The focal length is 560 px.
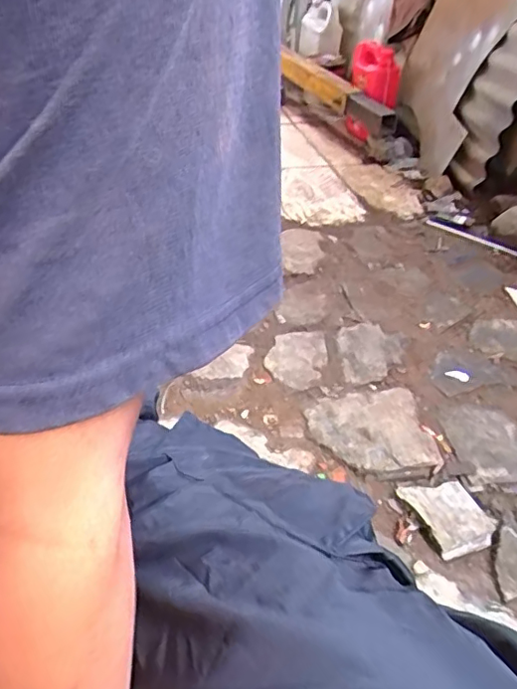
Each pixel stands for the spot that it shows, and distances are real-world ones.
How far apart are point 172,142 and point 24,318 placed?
7.2 centimetres

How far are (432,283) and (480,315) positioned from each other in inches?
4.70

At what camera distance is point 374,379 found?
1.00 m

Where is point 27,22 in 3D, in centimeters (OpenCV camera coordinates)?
(-5.8, -8.1, 14.2)

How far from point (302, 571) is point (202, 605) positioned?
0.05m

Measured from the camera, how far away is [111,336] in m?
0.19

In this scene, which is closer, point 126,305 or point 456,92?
point 126,305

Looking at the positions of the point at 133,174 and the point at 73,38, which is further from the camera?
the point at 133,174

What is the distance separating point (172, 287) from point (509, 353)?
1.03 m

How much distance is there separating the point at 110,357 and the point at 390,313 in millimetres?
1032

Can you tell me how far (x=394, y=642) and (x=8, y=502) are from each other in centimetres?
16.2

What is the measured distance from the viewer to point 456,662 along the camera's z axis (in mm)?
228

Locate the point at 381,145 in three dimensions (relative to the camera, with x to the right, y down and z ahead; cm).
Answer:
(34.7, -56.3, 162.7)

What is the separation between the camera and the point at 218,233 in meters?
0.22

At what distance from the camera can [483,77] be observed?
4.427ft

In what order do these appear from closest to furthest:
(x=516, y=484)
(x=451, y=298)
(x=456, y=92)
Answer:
(x=516, y=484)
(x=451, y=298)
(x=456, y=92)

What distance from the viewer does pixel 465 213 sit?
1385 millimetres

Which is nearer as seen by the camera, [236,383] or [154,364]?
[154,364]

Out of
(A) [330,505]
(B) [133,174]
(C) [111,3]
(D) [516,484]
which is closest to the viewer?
(C) [111,3]

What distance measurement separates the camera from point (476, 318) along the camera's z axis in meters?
1.14

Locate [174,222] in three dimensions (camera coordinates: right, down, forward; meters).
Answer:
(-0.028, -0.041, 0.188)

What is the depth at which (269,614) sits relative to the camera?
0.814 ft

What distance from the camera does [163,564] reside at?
0.963ft
